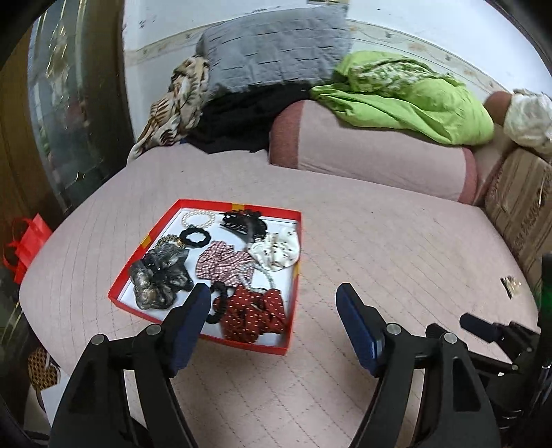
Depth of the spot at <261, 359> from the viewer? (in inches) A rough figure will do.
9 in
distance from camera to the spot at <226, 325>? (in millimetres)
234 mm
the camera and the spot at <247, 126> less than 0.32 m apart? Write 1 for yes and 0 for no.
0
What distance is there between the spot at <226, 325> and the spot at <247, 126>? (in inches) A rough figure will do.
25 in
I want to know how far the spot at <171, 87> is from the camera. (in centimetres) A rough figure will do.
69 cm
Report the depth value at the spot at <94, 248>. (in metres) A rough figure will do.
0.34 m
